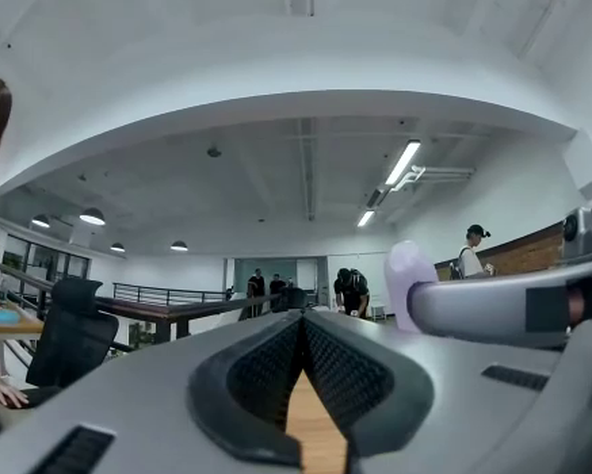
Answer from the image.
**Question:** In this picture, how far from the camera is the spot at x=168, y=71 (cm)? Reply in plain English.
**Answer:** It's 112.5 cm away.

**Question:** What is the distance between the camera and the spot at x=424, y=152 (cm)? Reply in plain English.
**Answer:** Maybe 264.0 cm.

**Question:** How far back from the lens is the spot at x=170, y=126 (cm)? Reply in plain English.
**Answer:** The camera is 109.0 cm from the spot at x=170, y=126.

